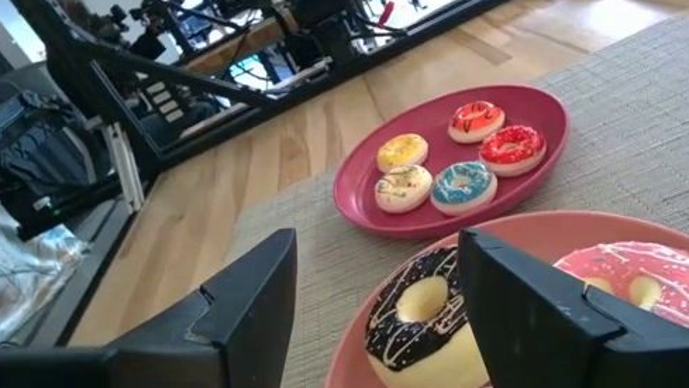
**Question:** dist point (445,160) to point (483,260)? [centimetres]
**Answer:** 31.9

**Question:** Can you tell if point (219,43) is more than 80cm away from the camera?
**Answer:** Yes

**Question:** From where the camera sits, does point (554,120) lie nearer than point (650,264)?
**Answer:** No

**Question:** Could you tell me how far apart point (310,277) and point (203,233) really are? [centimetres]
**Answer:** 19.9

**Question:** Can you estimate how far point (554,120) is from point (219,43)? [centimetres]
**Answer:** 169.5

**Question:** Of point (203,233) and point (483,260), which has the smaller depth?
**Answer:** point (483,260)

